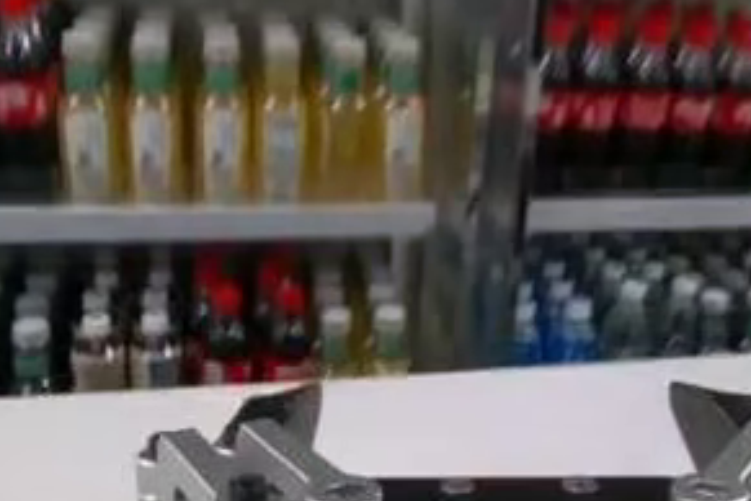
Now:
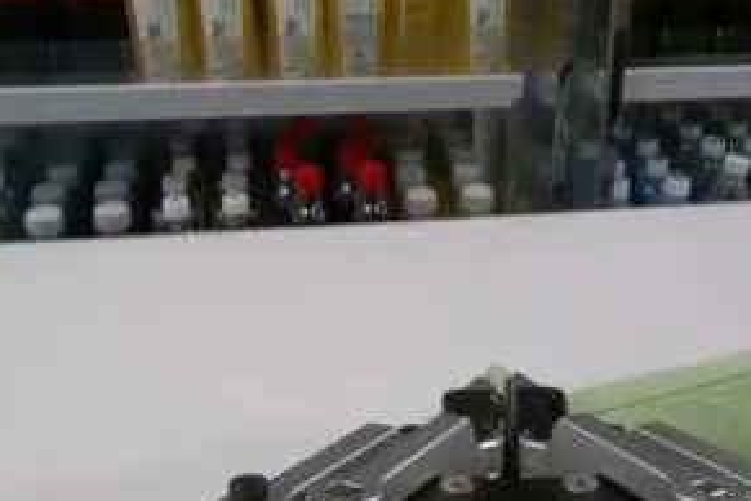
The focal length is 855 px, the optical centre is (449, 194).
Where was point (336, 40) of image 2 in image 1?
[260, 170]
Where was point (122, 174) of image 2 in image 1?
[43, 288]
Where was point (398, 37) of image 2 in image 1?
[319, 168]
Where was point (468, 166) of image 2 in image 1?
[383, 287]
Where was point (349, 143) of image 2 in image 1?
[269, 263]
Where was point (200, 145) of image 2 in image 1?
[123, 261]
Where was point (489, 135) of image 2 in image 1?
[405, 259]
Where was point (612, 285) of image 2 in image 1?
[488, 443]
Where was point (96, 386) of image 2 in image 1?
out of view
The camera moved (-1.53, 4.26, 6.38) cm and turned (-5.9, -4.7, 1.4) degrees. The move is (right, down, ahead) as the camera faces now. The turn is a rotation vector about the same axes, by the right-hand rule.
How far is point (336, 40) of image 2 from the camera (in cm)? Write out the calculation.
In image 1: (260, 170)
Lens distortion: small
Without the rotation = (260, 170) rotated by (5.9, 4.7, -1.4) degrees = (330, 86)
Parallax in y = 86 - 40 = 46 px
Pixels from centre = 86 - 194 = -108 px
Depth = (focal length × move down - pixels from centre × move ahead) / parallax = (855 × 4.26 - (-108) × 6.38) / 46 = (3642.3 - (-689.04)) / 46 = 4331.34 / 46 = 94.2 cm
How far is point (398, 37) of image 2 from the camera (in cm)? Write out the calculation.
In image 1: (319, 168)
Lens distortion: small
Without the rotation = (319, 168) rotated by (5.9, 4.7, -1.4) degrees = (388, 82)
Parallax in y = 82 - 37 = 45 px
Pixels from centre = 82 - 194 = -112 px
Depth = (focal length × move down - pixels from centre × move ahead) / parallax = (855 × 4.26 - (-112) × 6.38) / 45 = (3642.3 - (-714.56)) / 45 = 4356.86 / 45 = 96.8 cm
